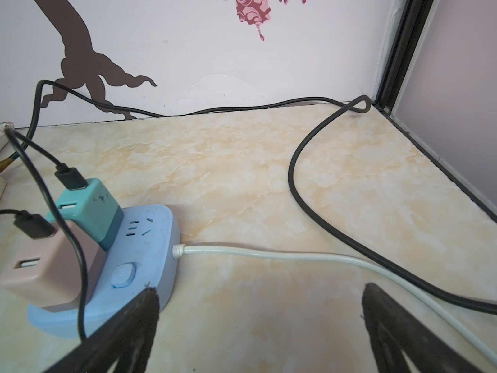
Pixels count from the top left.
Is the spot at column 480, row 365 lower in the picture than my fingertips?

Yes.

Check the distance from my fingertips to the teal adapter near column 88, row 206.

154 millimeters, roughly.

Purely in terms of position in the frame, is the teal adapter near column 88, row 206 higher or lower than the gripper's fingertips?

In the frame, the teal adapter near column 88, row 206 appears higher than the gripper's fingertips.

